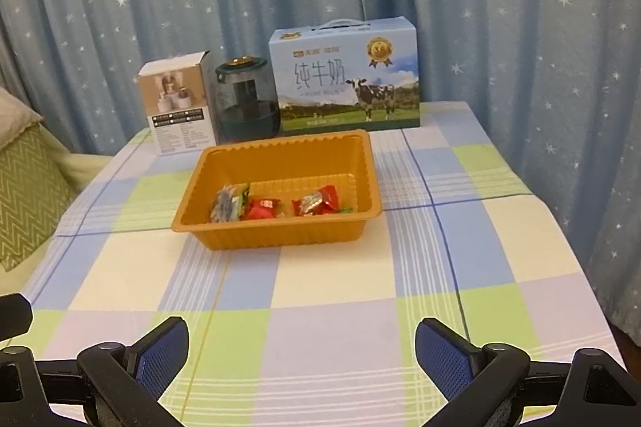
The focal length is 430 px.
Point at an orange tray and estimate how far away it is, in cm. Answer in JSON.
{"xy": [292, 167], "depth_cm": 70.6}
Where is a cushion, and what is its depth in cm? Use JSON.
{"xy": [12, 204], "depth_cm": 119.0}
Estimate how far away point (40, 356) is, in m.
0.468
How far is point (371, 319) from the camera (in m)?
0.467
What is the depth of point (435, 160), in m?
0.718
